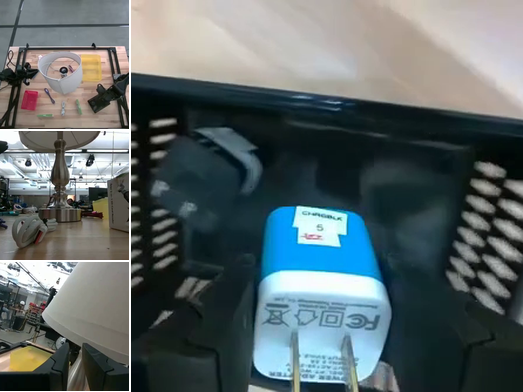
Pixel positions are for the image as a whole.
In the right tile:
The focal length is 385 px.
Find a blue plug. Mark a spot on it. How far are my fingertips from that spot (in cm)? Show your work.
Where the fingertips would meet: pixel (323, 275), depth ≈ 10.9 cm
Blue plug: pixel (318, 292), depth ≈ 8.5 cm
Ahead = object depth - fingertip depth = 8.5 - 10.9 = -2.4 cm
Right of the fingertips ≈ -0.4 cm
Down from the fingertips ≈ 0.0 cm
Total distance = √(ahead² + right² + down²) = √((-2.4)² + (-0.4)² + 0.0²) = 2.4 cm
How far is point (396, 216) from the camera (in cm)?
16.5
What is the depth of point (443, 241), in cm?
16.4
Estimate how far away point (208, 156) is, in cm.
13.7
